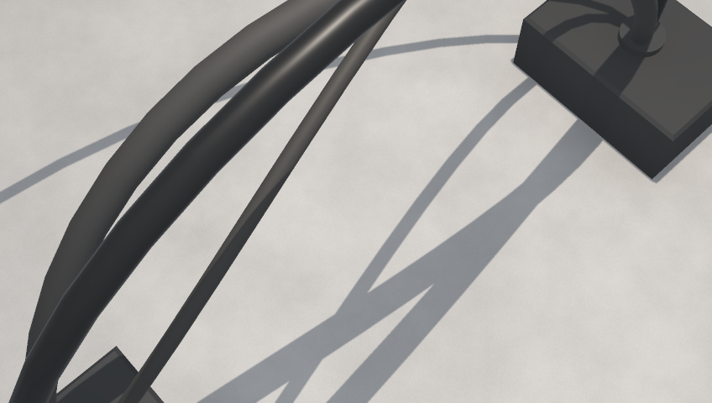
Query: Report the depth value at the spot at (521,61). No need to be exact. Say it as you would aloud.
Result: sixty centimetres
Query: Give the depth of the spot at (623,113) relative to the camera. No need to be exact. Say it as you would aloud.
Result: fifty-five centimetres
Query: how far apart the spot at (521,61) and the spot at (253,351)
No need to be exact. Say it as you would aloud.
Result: twenty-four centimetres
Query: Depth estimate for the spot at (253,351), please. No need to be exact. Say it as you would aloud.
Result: fifty-three centimetres
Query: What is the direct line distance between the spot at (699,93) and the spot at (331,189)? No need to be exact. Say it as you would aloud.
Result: twenty-one centimetres
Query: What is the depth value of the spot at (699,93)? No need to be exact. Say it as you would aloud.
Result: fifty-four centimetres
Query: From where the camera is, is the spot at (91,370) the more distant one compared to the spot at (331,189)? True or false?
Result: false
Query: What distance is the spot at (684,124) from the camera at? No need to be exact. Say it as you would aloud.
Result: fifty-three centimetres
